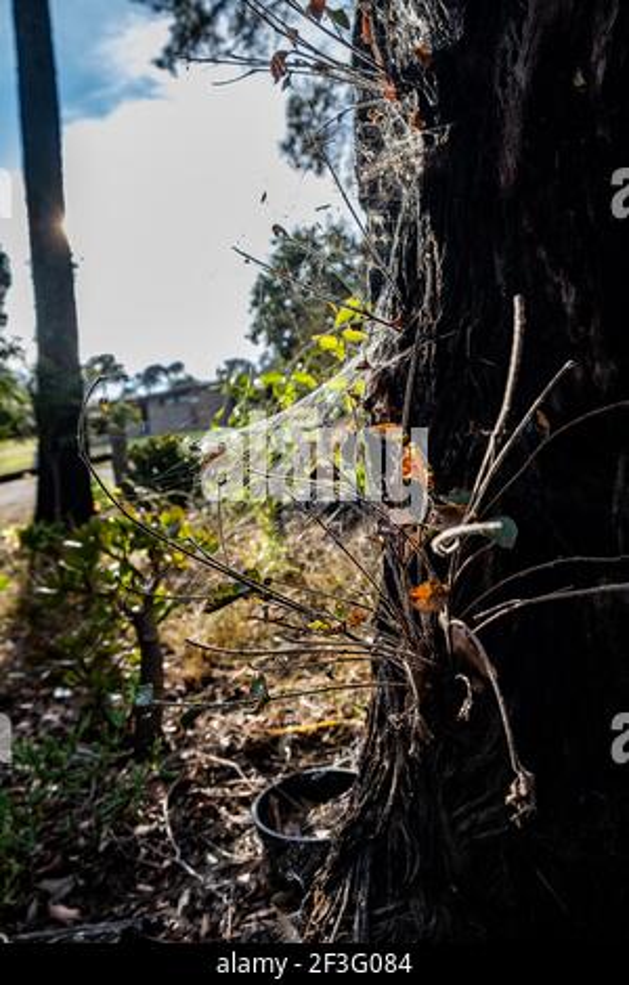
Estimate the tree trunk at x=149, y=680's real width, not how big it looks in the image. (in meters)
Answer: around 0.06 meters
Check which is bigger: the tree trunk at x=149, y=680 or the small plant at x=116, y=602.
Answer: the small plant
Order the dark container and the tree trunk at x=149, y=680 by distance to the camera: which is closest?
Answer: the dark container
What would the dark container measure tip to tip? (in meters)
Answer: around 0.27 meters
